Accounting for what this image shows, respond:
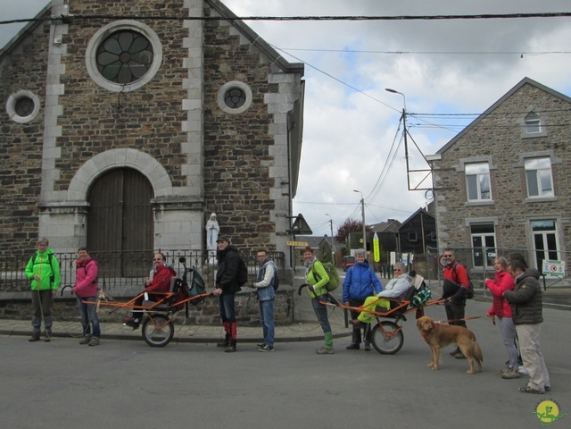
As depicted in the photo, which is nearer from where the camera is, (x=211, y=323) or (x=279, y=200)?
(x=211, y=323)

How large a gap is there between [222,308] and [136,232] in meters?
5.60

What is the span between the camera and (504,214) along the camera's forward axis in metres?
23.7

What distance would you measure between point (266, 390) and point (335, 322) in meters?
6.67

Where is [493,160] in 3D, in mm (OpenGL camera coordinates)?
(10726, 2779, -24422)

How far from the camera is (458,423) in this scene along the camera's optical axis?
169 inches

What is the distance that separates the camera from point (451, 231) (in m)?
24.3

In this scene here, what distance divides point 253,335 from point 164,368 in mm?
3006

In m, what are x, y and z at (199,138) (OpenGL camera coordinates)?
(-2.29, 2.01, -12.62)

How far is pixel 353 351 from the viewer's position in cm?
785

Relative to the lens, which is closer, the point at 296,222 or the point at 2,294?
the point at 2,294

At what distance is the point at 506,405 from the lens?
4832 mm

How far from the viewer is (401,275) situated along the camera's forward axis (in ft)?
25.2

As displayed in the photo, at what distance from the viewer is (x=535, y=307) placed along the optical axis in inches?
211

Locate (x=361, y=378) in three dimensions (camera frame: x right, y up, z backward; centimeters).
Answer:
(95, -204, -590)

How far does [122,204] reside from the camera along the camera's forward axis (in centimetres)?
1268

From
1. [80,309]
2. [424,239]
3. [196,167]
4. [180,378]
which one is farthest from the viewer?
[424,239]

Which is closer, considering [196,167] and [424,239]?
[196,167]

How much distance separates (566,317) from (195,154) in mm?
10473

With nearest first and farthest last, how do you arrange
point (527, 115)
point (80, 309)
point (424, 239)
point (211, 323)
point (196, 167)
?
point (80, 309)
point (211, 323)
point (196, 167)
point (527, 115)
point (424, 239)

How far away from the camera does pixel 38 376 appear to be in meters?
5.85

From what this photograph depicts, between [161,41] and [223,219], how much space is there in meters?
5.27

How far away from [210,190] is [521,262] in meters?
8.93
